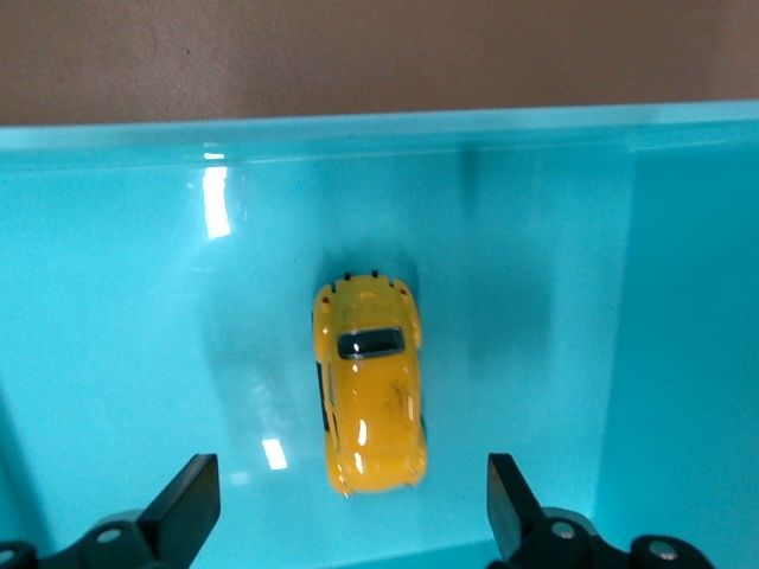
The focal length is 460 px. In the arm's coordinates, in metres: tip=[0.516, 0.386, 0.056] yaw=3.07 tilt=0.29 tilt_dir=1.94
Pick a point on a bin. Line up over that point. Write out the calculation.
Bin: pixel (142, 298)
Spot straight below the gripper: (351, 438)
Error right in the image ≈ -0.082 m
Error up in the image ≈ 0.049 m
Image right, in the arm's axes = (cos(yaw), sin(yaw)) = (cos(3.07), sin(3.07)) = (-0.997, 0.072)
Image up, in the arm's axes = (-sin(yaw), cos(yaw)) = (-0.072, -0.997)
Move = error right * image right + error up * image up = -0.082 * (-0.997, 0.072) + 0.049 * (-0.072, -0.997) = (0.078, -0.055) m
New position = tip + move = (0.516, 0.386) + (0.078, -0.055) = (0.594, 0.331) m
Length of the move = sqrt(0.078^2 + (-0.055)^2) = 0.095 m
Lined up before the move (within 0.02 m)? 0.095 >= 0.02, so no
